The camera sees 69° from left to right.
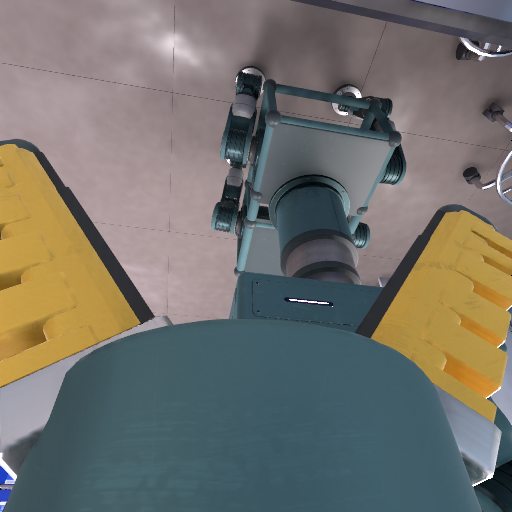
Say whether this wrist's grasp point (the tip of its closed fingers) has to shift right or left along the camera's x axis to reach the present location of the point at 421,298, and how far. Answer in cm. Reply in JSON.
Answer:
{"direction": "right", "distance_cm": 3.9}

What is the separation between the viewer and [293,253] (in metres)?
0.750

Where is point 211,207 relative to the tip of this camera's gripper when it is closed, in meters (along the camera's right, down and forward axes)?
(-0.180, -0.186, 1.412)

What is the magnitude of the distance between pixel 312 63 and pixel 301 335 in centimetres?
126.7

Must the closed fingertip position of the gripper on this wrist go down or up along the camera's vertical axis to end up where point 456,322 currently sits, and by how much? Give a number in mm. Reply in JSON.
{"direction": "down", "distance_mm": 27}

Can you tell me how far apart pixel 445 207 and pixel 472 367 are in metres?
0.059

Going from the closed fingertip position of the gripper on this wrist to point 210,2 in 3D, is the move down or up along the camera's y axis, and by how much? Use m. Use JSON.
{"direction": "up", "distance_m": 0.689}

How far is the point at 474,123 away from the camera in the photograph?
4.243ft

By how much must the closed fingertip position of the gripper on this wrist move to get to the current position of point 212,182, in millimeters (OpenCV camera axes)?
(-166, -272, 1327)

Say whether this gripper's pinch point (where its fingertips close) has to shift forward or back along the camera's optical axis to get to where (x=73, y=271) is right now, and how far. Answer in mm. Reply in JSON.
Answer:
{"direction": "back", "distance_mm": 49}

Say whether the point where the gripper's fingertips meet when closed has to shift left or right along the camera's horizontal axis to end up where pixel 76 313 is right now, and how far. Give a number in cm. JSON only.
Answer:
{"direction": "left", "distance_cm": 2.7}

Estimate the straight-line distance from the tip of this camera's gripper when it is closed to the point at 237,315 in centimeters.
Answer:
37.1

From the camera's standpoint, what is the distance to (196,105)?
123.3 cm

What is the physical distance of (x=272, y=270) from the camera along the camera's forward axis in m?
1.081

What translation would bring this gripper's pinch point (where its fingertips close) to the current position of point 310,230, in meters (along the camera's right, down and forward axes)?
(0.111, -0.038, 0.623)

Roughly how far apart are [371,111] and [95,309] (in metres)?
0.984

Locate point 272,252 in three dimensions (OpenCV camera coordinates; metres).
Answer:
(0.046, -0.010, 1.029)

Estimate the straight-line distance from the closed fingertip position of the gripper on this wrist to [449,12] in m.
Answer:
0.342

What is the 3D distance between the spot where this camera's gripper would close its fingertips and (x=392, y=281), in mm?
50

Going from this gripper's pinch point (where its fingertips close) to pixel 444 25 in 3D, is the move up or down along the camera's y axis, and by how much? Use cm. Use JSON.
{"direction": "up", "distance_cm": 19.6}
